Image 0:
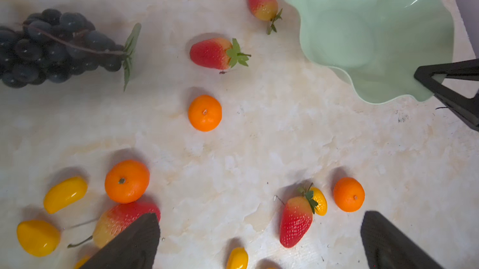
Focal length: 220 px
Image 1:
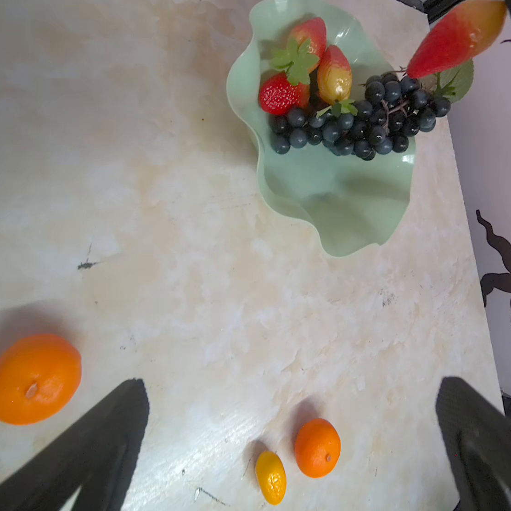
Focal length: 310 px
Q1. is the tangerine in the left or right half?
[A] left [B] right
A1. A

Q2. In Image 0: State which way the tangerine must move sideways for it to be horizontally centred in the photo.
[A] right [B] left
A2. B

